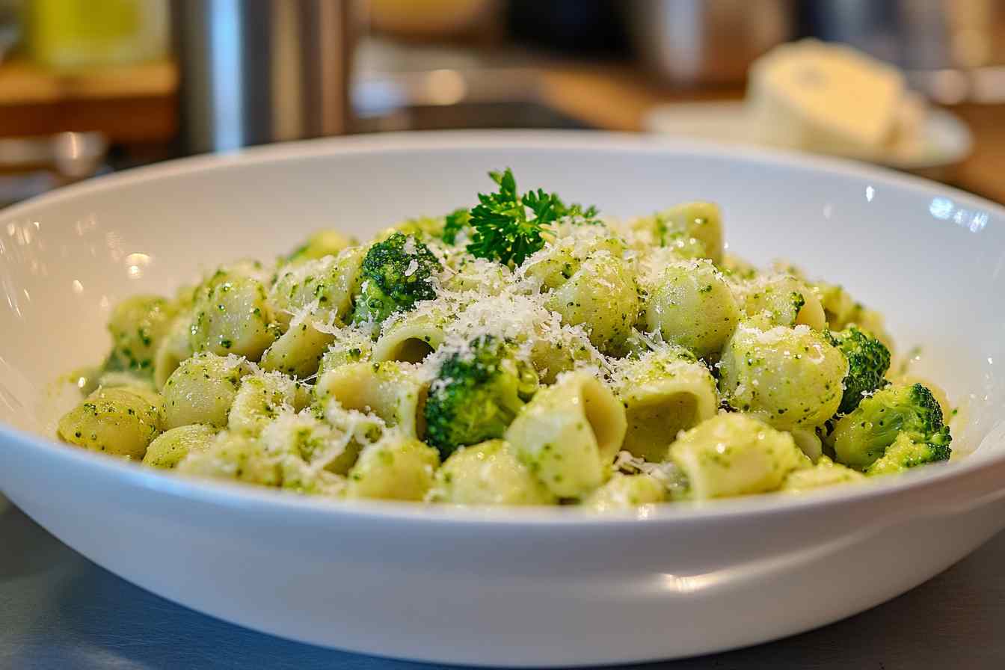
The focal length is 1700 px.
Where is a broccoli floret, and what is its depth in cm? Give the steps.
Location: (476, 395)
Edge pixels: (430, 443), (514, 356)
Span in the image = √((514 - 430)² + (443 - 356)²) = 121 px
Actual span ≈ 2.5 cm
Depth = focal length × actual span / span in the image = 1700 × 2.5 / 121 = 35.1 cm
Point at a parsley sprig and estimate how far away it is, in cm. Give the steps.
Location: (511, 220)
Edge pixels: (443, 234), (596, 208)
Span in the image = √((596 - 443)² + (234 - 208)²) = 155 px
Actual span ≈ 3.8 cm
Depth = focal length × actual span / span in the image = 1700 × 3.8 / 155 = 41.7 cm
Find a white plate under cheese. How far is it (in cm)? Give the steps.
Location: (825, 110)
Edge pixels: (653, 110), (967, 128)
Span in the image = √((967 - 653)² + (128 - 110)²) = 315 px
Actual span ≈ 14.0 cm
Depth = focal length × actual span / span in the image = 1700 × 14.0 / 315 = 75.6 cm
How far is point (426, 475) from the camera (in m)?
0.352
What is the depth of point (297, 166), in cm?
52.6
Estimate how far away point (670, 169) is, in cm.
53.1
